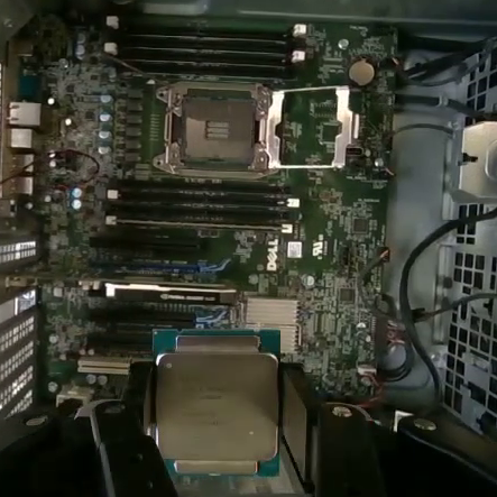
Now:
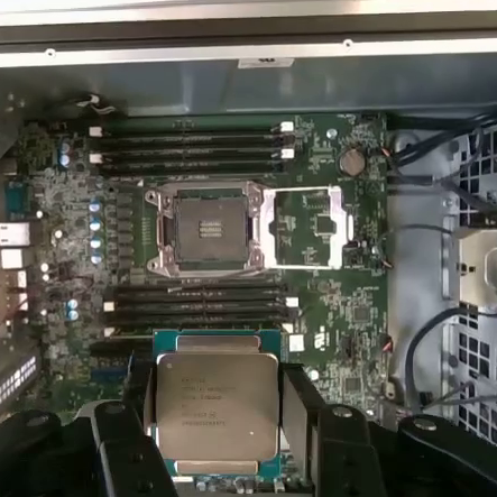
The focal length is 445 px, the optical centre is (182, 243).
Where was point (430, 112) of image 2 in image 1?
[441, 32]
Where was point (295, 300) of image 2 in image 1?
[296, 201]
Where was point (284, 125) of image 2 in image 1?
[297, 27]
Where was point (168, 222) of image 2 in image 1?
[177, 120]
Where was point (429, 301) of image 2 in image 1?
[427, 219]
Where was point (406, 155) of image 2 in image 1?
[415, 74]
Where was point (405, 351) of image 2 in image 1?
[401, 269]
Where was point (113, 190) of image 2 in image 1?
[125, 85]
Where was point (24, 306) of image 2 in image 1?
[28, 190]
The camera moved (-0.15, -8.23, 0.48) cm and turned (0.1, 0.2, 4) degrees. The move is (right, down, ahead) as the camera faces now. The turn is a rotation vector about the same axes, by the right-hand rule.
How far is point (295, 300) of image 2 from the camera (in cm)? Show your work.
Same point in image 1: (296, 201)
Lens distortion: small
With the camera's turn undone = (296, 201) rotated by (-0.1, -0.2, -4) degrees = (291, 194)
Disparity in y = 194 - 300 = -106 px
Pixels from centre = 194 - 243 = -49 px
Depth = (focal length × move down - pixels from centre × move ahead) / disparity = (445 × (-8.23) - (-49) × 0.48) / (-106) = (-3662.35 - (-23.52)) / (-106) = -3638.83 / (-106) = 34.3 cm
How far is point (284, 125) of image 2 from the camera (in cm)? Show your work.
Same point in image 1: (297, 27)
Lens distortion: small
With the camera's turn undone = (297, 27) rotated by (-0.1, -0.2, -4) degrees = (280, 21)
Disparity in y = 21 - 125 = -104 px
Pixels from centre = 21 - 243 = -222 px
Depth = (focal length × move down - pixels from centre × move ahead) / disparity = (445 × (-8.23) - (-222) × 0.48) / (-104) = (-3662.35 - (-106.56)) / (-104) = -3555.79 / (-104) = 34.2 cm
